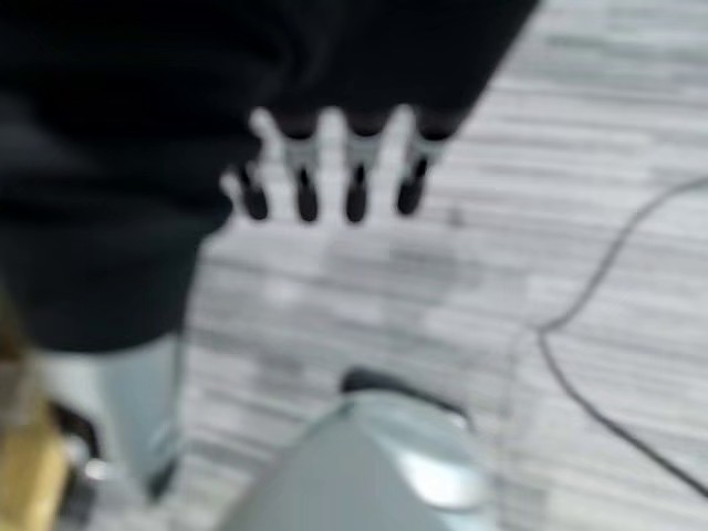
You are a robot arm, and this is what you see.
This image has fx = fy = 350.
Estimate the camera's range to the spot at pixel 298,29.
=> 2.5 in
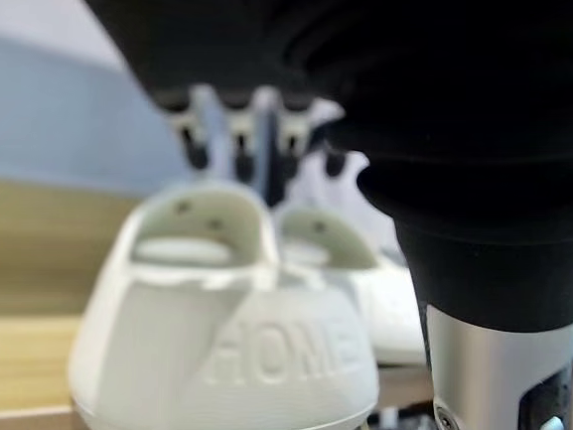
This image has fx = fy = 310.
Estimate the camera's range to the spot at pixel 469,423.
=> 3.9 in
